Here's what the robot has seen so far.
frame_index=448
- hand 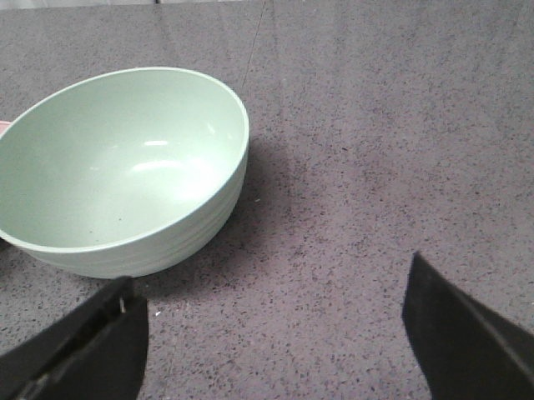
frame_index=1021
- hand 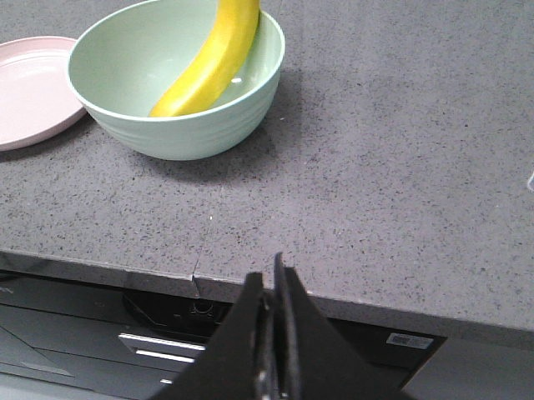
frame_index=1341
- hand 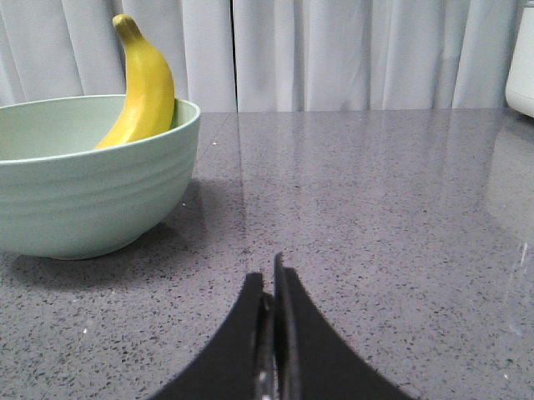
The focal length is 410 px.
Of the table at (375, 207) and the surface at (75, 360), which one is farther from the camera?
table at (375, 207)
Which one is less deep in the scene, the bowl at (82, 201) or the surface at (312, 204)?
bowl at (82, 201)
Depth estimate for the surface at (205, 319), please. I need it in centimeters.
24.5
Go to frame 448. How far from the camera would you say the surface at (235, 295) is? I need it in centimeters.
31.6
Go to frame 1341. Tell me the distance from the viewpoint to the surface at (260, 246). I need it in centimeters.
31.8
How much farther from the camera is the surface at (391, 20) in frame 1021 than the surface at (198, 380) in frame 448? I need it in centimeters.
29.3
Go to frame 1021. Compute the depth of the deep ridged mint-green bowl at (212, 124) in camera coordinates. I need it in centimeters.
32.9
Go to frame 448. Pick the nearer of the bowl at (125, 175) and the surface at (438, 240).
surface at (438, 240)
